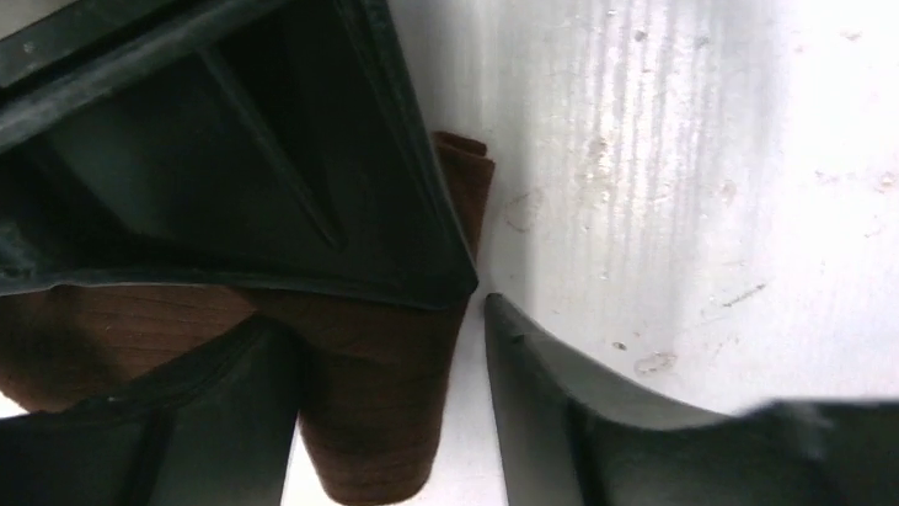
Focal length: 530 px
Gripper needs to go left or right to reach the brown fabric at (57, 344)?
(A) left (B) right
Answer: A
What's the depth to the brown fabric at (57, 344)?
(A) 117.8 cm (B) 27.8 cm (C) 13.5 cm (D) 57.2 cm
Answer: C
